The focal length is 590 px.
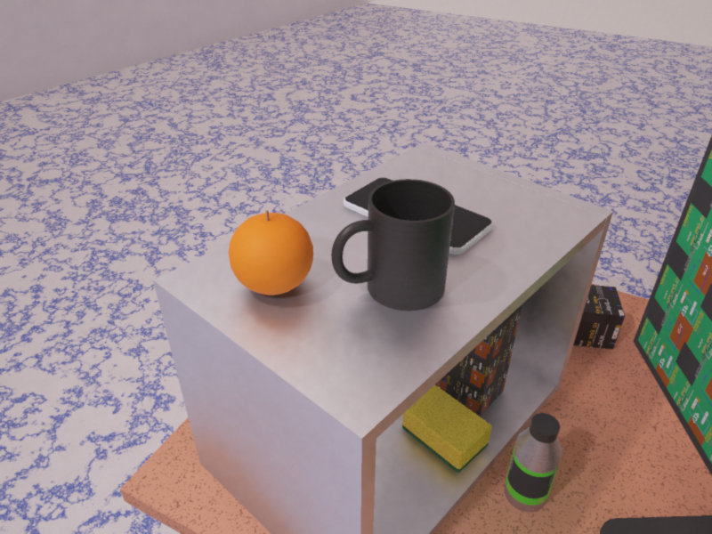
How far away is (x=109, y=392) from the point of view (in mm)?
1651

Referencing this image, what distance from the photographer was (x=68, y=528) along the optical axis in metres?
1.332

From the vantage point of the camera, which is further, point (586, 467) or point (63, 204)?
point (63, 204)

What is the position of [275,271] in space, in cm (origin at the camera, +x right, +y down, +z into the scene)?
(-7.0, 0.3, 51.4)

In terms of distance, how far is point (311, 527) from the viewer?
575mm

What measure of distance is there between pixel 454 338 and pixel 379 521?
28.0 centimetres

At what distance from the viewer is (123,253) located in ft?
7.190

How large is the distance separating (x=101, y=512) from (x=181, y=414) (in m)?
0.306

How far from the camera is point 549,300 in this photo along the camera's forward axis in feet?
2.541

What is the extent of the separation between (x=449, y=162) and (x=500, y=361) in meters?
0.265

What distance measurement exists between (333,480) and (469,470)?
28.6cm

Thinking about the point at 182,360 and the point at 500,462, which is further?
the point at 500,462

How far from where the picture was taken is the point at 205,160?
2.799m

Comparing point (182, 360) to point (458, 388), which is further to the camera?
point (458, 388)

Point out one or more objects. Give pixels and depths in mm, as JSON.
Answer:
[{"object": "sponge", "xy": [447, 428], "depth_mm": 722}, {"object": "mug", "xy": [402, 244], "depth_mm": 496}, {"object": "bottle", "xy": [534, 464], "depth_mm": 643}]

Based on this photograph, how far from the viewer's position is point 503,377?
0.794 m

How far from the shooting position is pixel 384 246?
0.507m

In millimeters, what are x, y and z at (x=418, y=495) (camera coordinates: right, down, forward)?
(73, 266, 693)
